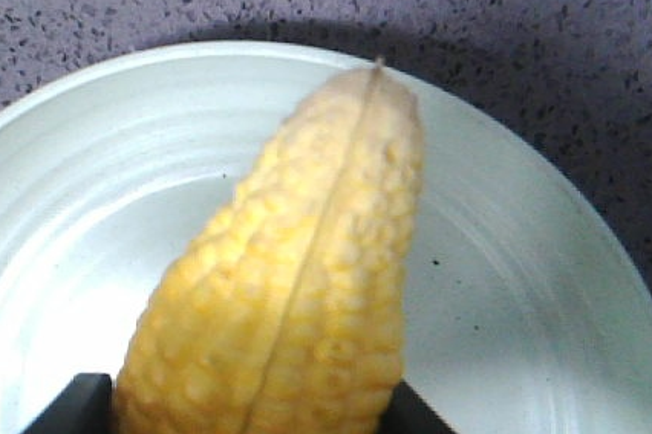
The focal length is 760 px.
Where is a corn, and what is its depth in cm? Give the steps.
Position in the image: (262, 370)
Opposite edges: (136, 333), (400, 376)
Size in pixels = sqrt((400 - 136)^2 + (376 - 333)^2) = 267 px
Real size ≈ 3.7 cm
Depth = focal length * real size / size in pixels = 760 * 3.7 / 267 = 10.5 cm
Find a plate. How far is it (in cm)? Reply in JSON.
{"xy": [11, 278], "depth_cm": 19.3}
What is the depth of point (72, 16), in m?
0.197
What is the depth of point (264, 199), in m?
0.102
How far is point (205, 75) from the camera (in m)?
0.168
